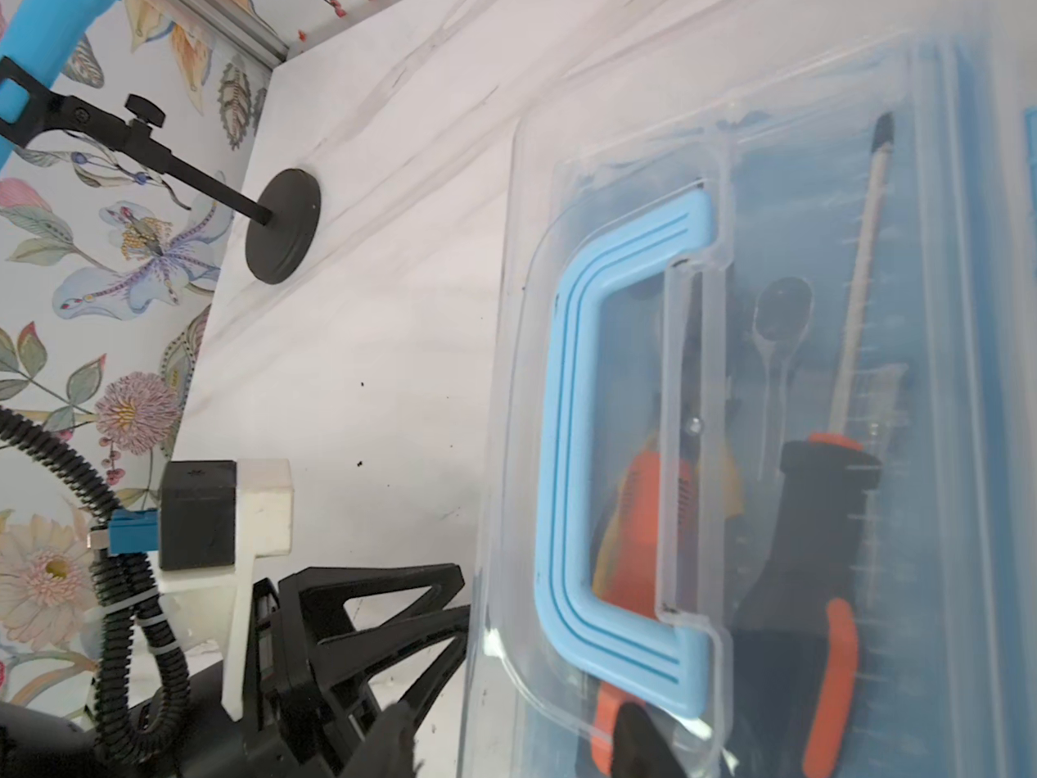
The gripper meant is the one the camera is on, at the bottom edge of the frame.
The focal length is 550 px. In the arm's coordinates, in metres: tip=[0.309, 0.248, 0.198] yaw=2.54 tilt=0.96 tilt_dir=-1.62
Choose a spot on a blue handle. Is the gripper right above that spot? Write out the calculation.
Blue handle: at (651, 658)
Spot straight below the gripper: (645, 695)
Gap right in the image ≈ 0.002 m
Gap up in the image ≈ 0.008 m
Image right, in the arm's axes = (cos(yaw), sin(yaw)) = (cos(2.54), sin(2.54)) = (-0.824, 0.566)
Image up, in the arm's axes = (-sin(yaw), cos(yaw)) = (-0.566, -0.824)
Move = gap right × image right + gap up × image up = 0.002 × (-0.824, 0.566) + 0.008 × (-0.566, -0.824) = (-0.006, -0.005) m
New position = tip + move = (0.309, 0.248) + (-0.006, -0.005) = (0.303, 0.243) m
Distance to move = √((-0.006)² + (-0.005)²) = 0.008 m
Lined up (within 0.02 m)? 0.008 < 0.02, so yes
